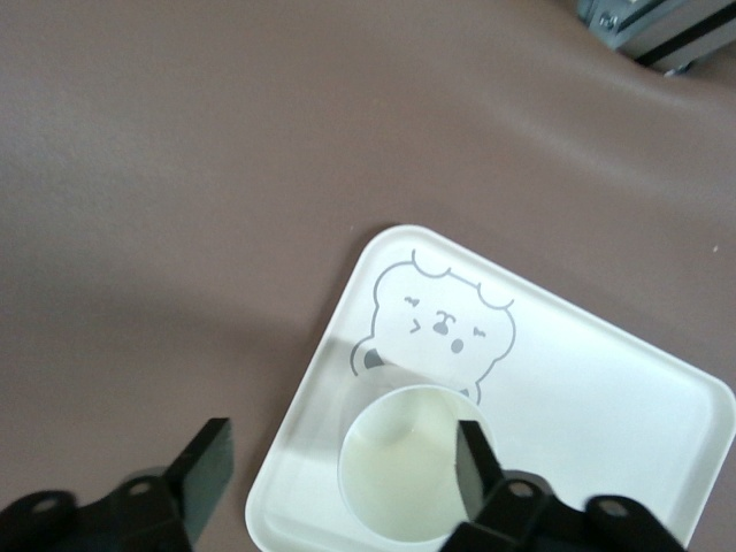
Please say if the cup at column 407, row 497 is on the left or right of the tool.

Right.

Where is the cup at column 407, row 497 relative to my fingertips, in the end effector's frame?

28 mm to the right, then 51 mm down, then 53 mm forward.

